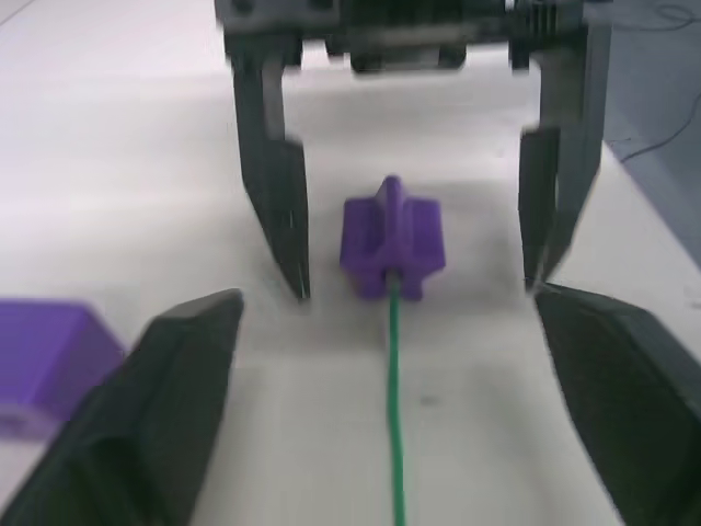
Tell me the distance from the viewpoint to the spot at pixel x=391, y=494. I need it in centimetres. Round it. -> Approximately 11 centimetres.
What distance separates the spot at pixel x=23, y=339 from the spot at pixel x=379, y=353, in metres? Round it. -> Approximately 0.10 metres.
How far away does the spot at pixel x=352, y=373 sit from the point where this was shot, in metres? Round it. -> Approximately 0.13 metres.
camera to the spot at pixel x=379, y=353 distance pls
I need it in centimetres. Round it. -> Approximately 13 centimetres.
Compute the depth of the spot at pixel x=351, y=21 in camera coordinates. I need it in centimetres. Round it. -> Approximately 11 centimetres.
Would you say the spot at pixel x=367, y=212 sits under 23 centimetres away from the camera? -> Yep.
